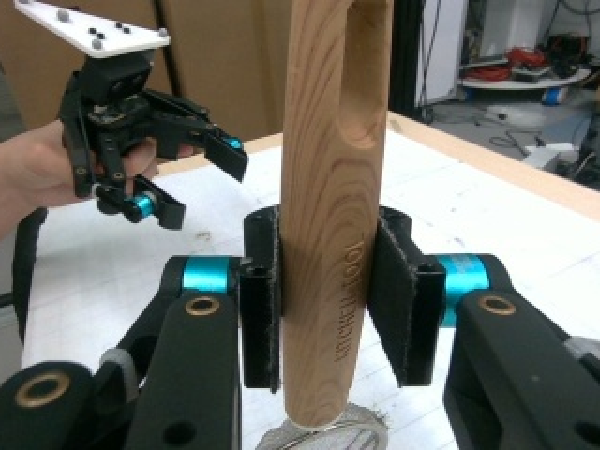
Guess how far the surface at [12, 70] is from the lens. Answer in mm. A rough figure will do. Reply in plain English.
Around 1401 mm.
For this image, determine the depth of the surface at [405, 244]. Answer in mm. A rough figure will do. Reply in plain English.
Looks like 86 mm.
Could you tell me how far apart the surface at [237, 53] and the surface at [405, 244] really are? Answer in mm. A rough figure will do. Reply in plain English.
Straight line: 1848 mm.
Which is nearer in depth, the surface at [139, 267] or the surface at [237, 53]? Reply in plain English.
The surface at [139, 267] is in front.
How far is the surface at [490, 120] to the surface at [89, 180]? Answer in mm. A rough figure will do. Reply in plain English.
approx 2556 mm
